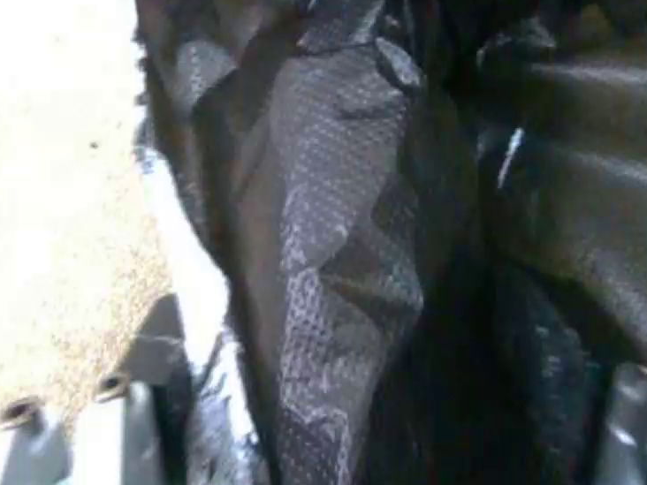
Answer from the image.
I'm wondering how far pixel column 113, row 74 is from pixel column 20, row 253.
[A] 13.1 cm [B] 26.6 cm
A
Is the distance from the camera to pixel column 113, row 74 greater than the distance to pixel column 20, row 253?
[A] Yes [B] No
A
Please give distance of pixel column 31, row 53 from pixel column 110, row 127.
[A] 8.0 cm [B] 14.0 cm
A
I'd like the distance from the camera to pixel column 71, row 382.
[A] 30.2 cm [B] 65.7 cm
A
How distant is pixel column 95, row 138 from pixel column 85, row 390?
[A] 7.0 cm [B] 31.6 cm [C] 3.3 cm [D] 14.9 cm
D
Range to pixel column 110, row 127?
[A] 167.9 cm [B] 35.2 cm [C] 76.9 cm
B
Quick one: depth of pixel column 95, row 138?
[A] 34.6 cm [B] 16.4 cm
A
